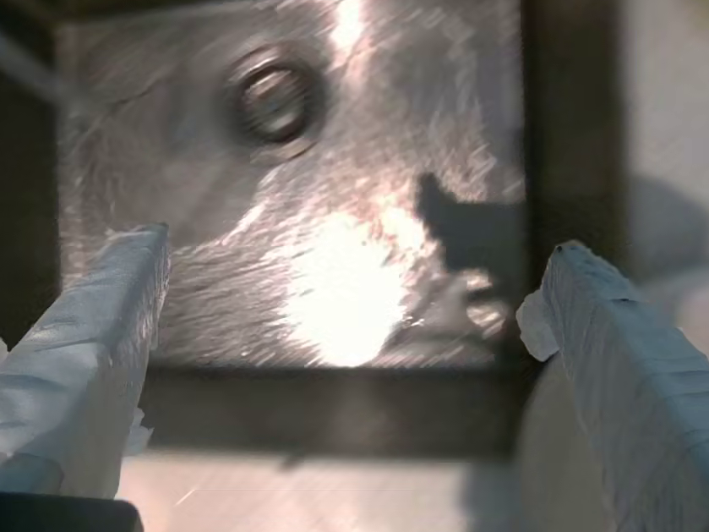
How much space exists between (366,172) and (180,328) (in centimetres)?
25.4

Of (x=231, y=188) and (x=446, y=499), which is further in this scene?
(x=231, y=188)

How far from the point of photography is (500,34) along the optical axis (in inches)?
20.93

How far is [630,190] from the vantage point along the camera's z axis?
1.025ft

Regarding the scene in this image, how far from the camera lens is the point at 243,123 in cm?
56.7

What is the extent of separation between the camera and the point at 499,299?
517 millimetres

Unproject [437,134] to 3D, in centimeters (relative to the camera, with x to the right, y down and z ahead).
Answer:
(7.8, -12.6, 53.8)

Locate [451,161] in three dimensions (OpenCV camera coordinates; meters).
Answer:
(0.091, -0.100, 0.535)

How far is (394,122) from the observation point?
545 millimetres

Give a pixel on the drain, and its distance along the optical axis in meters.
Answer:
(275, 103), 0.563 meters

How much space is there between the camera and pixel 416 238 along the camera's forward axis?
1.756 feet

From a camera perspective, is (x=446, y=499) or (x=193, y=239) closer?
(x=446, y=499)

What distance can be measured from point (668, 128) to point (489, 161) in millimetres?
226

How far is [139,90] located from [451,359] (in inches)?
17.03

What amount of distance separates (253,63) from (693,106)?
0.405 meters

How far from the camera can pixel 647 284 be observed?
0.312m

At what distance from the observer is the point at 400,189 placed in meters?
0.541
